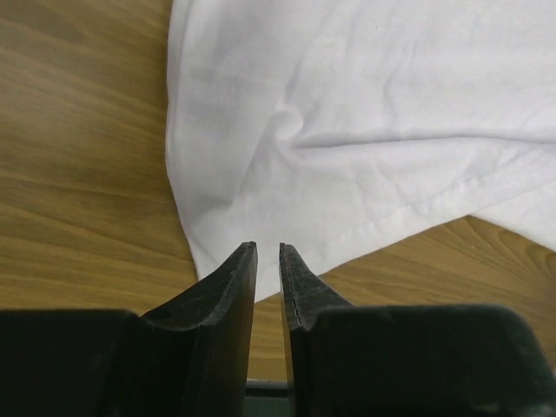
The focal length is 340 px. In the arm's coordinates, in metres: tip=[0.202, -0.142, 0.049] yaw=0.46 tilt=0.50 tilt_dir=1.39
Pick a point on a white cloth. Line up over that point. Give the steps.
White cloth: at (339, 128)
Spot straight below the gripper: (247, 211)
Error right in the image ~ 0.050 m
Error up in the image ~ 0.041 m
Image right, in the arm's axes = (cos(yaw), sin(yaw)) = (cos(0.46), sin(0.46)) = (0.896, 0.444)
Image up, in the arm's axes = (-sin(yaw), cos(yaw)) = (-0.444, 0.896)
Move = error right * image right + error up * image up = 0.050 * (0.896, 0.444) + 0.041 * (-0.444, 0.896) = (0.027, 0.059) m
Goal = tip + move = (0.202, -0.142) + (0.027, 0.059) = (0.229, -0.083) m
Length of the move = sqrt(0.027**2 + 0.059**2) = 0.065 m
Lined up before the move (within 0.02 m)? 0.065 >= 0.02, so no
